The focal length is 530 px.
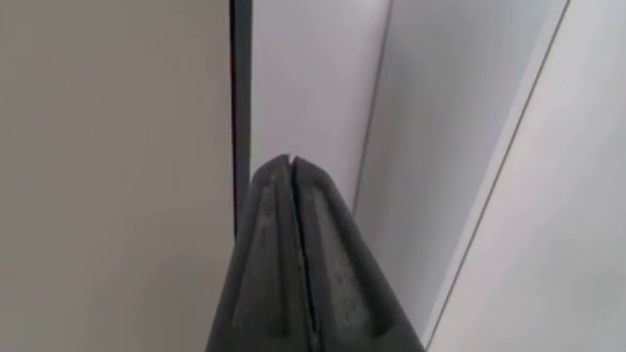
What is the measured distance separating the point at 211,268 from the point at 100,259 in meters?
0.10

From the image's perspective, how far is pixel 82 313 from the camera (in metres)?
0.50

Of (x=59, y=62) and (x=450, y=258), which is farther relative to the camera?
(x=450, y=258)

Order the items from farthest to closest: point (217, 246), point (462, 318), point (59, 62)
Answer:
point (462, 318) > point (217, 246) > point (59, 62)

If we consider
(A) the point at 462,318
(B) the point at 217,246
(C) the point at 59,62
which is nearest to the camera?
(C) the point at 59,62

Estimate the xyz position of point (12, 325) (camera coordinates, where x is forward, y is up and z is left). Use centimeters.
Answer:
(49.3, -15.1, 30.4)

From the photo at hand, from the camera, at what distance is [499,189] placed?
1.565 feet

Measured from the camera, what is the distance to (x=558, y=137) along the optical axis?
1.473 feet

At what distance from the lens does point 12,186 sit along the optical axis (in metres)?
0.39

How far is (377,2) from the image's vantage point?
670 millimetres

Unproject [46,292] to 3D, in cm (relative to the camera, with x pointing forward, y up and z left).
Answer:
(47.1, -11.1, 25.4)

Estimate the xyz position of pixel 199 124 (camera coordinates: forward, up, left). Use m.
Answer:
(0.387, 0.038, 0.085)

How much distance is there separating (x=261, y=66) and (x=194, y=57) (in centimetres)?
33.9

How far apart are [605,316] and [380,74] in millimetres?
393

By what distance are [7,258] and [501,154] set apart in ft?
1.42

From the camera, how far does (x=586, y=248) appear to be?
21.57 inches

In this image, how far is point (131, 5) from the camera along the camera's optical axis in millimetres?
324

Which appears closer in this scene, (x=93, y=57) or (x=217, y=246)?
(x=93, y=57)

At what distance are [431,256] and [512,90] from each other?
22.2cm

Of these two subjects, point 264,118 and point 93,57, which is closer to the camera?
point 93,57

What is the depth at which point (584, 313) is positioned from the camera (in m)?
0.62

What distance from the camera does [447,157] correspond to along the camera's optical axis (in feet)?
1.74

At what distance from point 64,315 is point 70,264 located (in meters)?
0.08
